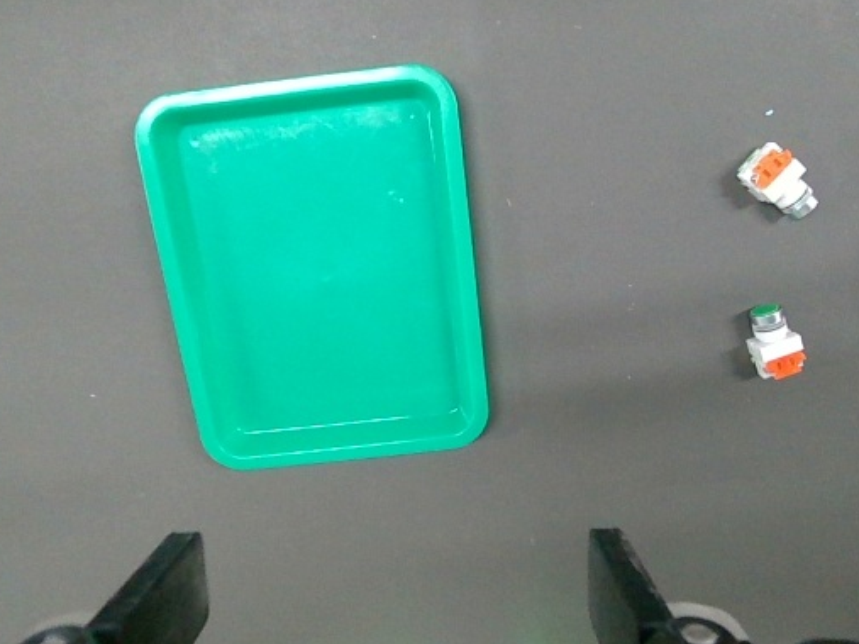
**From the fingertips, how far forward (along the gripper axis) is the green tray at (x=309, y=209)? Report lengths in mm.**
417 mm

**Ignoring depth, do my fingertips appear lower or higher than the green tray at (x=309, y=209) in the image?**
Lower

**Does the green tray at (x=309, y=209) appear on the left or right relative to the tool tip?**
Left

